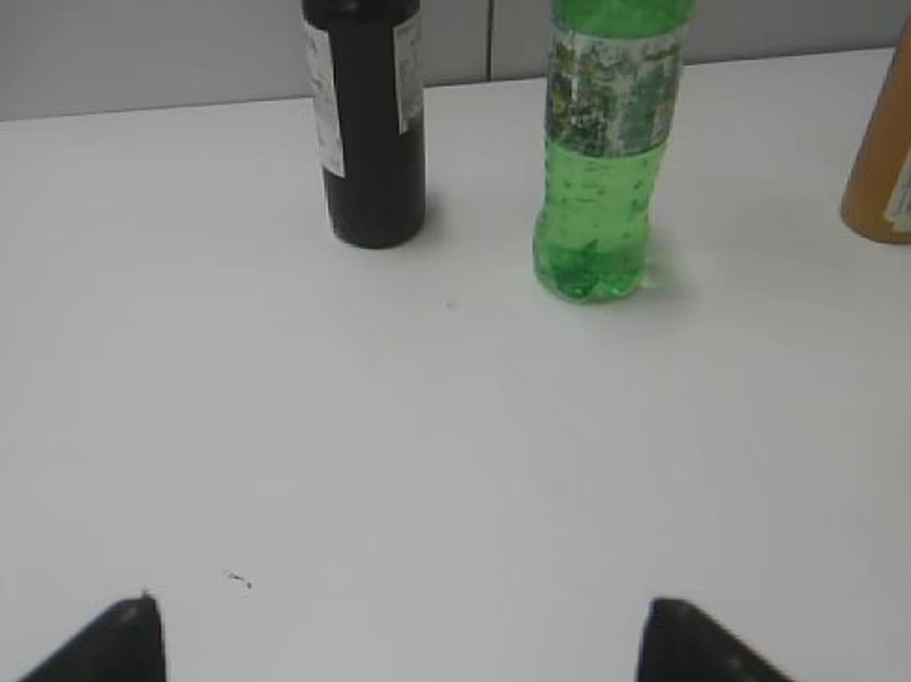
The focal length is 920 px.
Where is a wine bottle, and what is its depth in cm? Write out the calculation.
Position in the image: (364, 42)
Edges: (318, 124), (423, 121)
Span in pixels = sqrt((423 - 318)^2 + (124 - 121)^2) = 105 px
Real span ≈ 5.4 cm
Depth = focal length * real span / span in pixels = 920 * 5.4 / 105 = 47.3 cm
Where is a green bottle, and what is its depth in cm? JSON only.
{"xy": [619, 47], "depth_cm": 37.8}
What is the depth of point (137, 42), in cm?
59.7
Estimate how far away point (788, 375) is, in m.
0.44
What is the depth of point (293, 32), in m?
0.60
